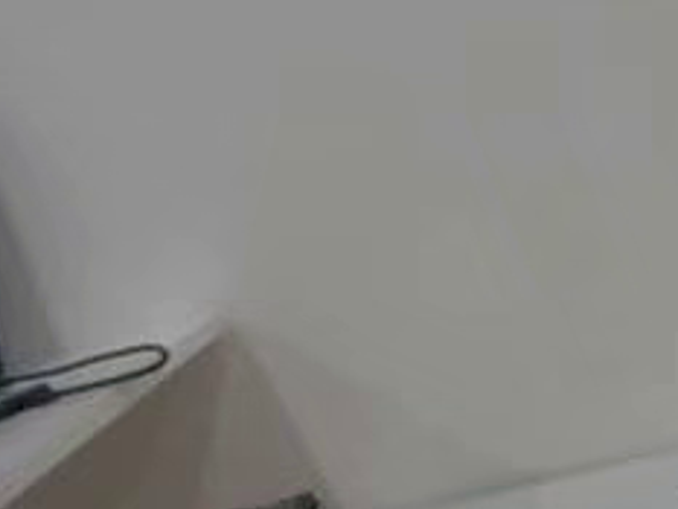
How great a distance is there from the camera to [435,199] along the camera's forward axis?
0.748m

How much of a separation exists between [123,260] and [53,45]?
0.588ft

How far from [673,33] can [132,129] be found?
0.429 meters

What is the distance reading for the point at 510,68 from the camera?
28.12 inches

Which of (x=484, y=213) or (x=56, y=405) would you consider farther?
(x=484, y=213)

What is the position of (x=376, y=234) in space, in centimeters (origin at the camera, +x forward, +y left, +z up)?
(76.5, -3.2, 1.6)

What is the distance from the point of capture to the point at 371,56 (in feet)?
2.425

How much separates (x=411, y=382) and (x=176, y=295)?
0.209 metres

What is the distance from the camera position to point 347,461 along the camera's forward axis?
0.810m

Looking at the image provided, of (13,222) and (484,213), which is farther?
(13,222)

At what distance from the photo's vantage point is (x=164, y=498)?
2.823ft

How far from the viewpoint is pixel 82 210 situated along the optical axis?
2.706ft

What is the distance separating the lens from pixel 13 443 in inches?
23.35

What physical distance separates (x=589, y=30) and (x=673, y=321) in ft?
0.759

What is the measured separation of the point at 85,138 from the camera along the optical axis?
81.1 centimetres

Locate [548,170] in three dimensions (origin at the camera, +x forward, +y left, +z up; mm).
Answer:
(721, -161, 64)

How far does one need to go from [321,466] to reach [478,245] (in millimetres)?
235

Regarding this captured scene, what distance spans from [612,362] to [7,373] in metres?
0.518

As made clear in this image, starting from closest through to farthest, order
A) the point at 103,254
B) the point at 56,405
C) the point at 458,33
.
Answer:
the point at 56,405
the point at 458,33
the point at 103,254

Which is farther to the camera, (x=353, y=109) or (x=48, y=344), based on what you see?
(x=48, y=344)

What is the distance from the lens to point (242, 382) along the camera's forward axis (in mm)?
820

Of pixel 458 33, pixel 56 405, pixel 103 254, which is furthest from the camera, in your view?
pixel 103 254

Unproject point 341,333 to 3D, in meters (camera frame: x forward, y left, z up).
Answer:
(0.789, -0.005, -0.064)
